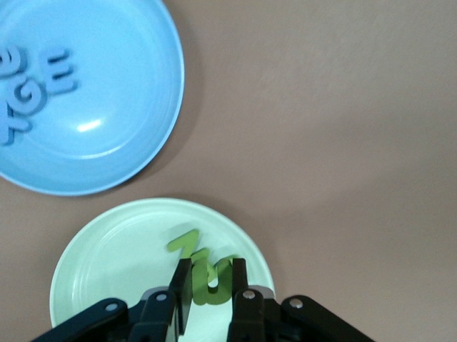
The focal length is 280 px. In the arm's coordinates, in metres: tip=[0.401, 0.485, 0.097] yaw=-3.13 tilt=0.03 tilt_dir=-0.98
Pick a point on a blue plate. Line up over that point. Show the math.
Blue plate: at (96, 133)
Going straight down, the gripper lands at: (211, 272)
Offset right in the image ≈ -0.113 m
Offset up in the image ≈ 0.088 m
Image right, in the arm's axes = (cos(yaw), sin(yaw)) = (cos(-3.13), sin(-3.13)) = (-1.000, -0.012)
Image up, in the arm's axes = (-sin(yaw), cos(yaw)) = (0.012, -1.000)
Move = offset right × image right + offset up × image up = -0.113 × (-1.000, -0.012) + 0.088 × (0.012, -1.000) = (0.114, -0.087) m
Goal = tip + move = (0.401, 0.485) + (0.114, -0.087) = (0.515, 0.398) m
Length of the move = √(0.114² + (-0.087)²) = 0.143 m
Already lined up (within 0.02 m)? 0.143 ≥ 0.02, so no
